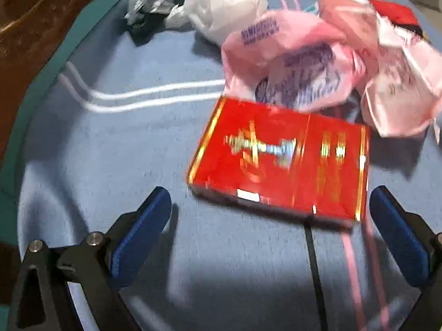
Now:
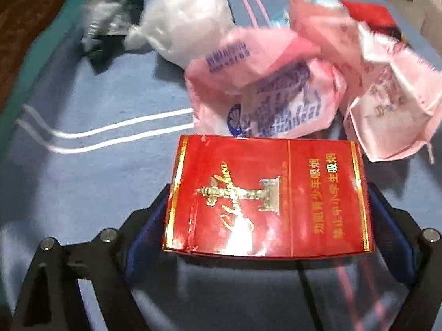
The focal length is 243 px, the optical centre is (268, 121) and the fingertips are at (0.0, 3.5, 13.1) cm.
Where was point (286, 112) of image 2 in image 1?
[309, 88]
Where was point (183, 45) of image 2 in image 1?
[223, 23]
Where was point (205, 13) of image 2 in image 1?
out of view
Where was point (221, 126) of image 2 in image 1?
[249, 96]
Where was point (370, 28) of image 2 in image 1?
[392, 23]
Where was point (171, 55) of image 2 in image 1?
[210, 32]
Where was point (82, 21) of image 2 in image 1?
out of view
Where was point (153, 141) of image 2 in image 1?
[185, 106]
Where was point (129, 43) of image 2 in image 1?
[170, 22]
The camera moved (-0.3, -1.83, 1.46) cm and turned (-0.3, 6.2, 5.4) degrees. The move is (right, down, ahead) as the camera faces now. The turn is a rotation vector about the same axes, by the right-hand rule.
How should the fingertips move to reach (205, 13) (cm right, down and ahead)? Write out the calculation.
Match in image 1: out of view, so can't triangulate
Depth by eye ~ 13.6 cm
Right of the camera ~ -3.9 cm
Down from the camera ~ -6.7 cm
Offset = (right, down, depth) - fingertips = (-3.9, -6.7, 13.6) - (0.0, 3.5, 13.1) = (-3.9, -10.2, 0.5) cm
Between the fingers? no
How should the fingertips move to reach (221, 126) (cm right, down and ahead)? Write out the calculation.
Match in image 1: (249, 96)
Lens distortion: small
Without the rotation = (249, 96) rotated by (0.3, -6.2, -5.4) degrees = (220, 98)
Shift in y = 98 - 126 = -28 px
Pixels from centre = 98 - 121 = -23 px
Depth = (focal length * move down - pixels from centre * move ahead) / shift = (243 * (-1.83) - (-23) * 1.46) / (-28) = (-444.69 - (-33.58)) / (-28) = -411.11 / (-28) = 14.7 cm
Right of the camera = (x - centre x) * depth / focal length = (221 - 268) * 14.7 / 243 = -2.8 cm
Down from the camera = (y - centre y) * depth / focal length = (126 - 121) * 14.7 / 243 = 0.3 cm
Offset = (right, down, depth) - fingertips = (-2.8, 0.3, 14.7) - (0.0, 3.5, 13.1) = (-2.8, -3.2, 1.6) cm
Between the fingers? no
